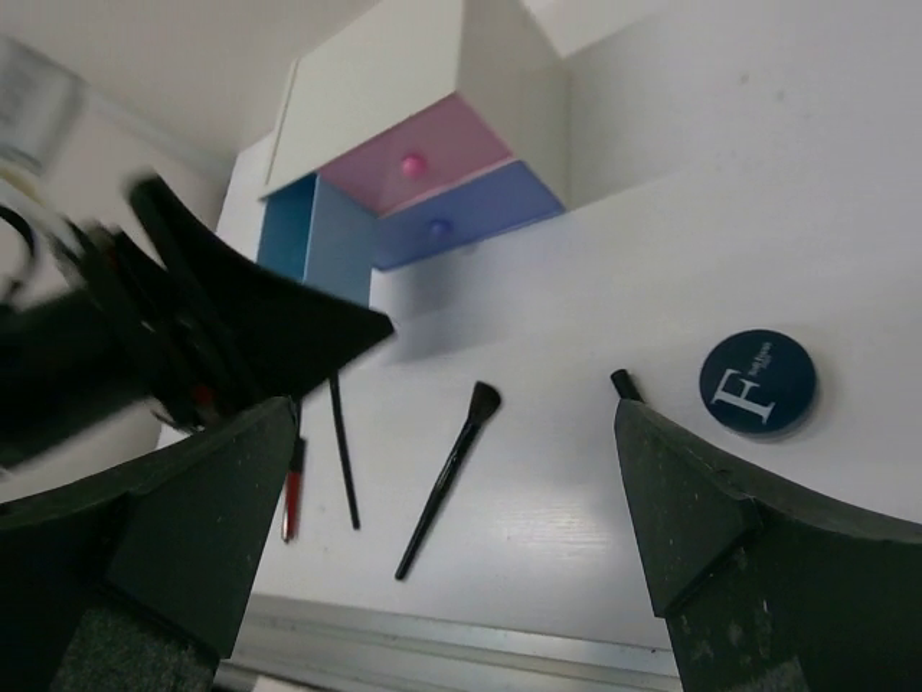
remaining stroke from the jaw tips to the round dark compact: 11.2 centimetres
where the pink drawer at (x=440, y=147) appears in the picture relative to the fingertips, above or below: above
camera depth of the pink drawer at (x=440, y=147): 42.7 centimetres
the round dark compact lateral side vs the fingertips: right
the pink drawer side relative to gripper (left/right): left
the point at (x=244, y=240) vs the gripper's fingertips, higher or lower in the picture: higher
